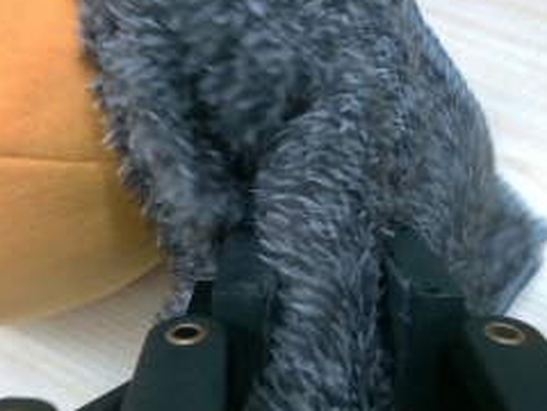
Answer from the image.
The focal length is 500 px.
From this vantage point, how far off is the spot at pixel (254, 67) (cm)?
8.7 cm, roughly.

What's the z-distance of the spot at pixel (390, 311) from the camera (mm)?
80 mm.

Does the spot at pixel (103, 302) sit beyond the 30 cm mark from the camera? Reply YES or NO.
NO

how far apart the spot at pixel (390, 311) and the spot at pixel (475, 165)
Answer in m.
approx 0.050 m

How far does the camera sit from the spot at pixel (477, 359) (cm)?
Estimated at 6.3 cm.

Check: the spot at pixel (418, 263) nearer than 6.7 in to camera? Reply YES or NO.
YES

